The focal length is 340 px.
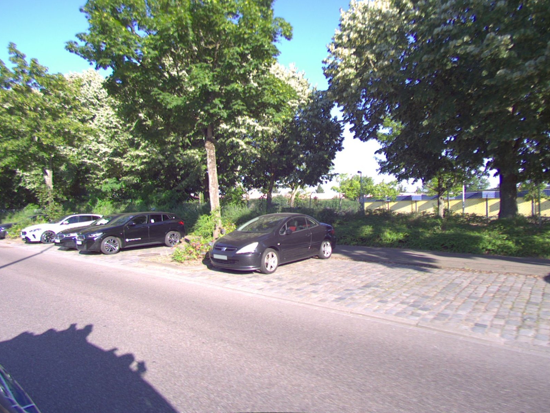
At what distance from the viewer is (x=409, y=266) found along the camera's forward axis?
8808 millimetres

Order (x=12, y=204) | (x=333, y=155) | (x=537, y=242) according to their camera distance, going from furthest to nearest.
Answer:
(x=12, y=204)
(x=333, y=155)
(x=537, y=242)

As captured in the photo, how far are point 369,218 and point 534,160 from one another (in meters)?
6.00

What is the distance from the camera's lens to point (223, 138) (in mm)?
20867

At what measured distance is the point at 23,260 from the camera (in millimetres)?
11919

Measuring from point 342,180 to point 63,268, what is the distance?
53.9 meters

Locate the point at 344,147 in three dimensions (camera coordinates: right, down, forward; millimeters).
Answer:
(4100, -3359, 20279)

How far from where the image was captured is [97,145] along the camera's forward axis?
31.5 m

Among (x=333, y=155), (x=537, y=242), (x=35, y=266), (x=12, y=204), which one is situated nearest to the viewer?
(x=537, y=242)

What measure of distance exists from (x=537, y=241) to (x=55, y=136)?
2353cm

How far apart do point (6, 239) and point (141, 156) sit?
31.0ft

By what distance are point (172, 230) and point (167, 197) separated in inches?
314

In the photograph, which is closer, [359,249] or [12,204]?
[359,249]

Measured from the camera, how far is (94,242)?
1258cm

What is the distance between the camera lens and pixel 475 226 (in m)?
12.0

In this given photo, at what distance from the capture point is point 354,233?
13218 millimetres

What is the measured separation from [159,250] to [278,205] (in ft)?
20.2

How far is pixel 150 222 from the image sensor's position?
14425 millimetres

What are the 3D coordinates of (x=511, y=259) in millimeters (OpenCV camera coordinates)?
(6256, 1368, 9121)

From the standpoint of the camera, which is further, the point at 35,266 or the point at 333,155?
the point at 333,155

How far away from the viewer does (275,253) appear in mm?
8554

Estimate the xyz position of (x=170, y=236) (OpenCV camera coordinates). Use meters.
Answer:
(-4.59, 1.29, 15.08)

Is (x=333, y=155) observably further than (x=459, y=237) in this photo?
Yes
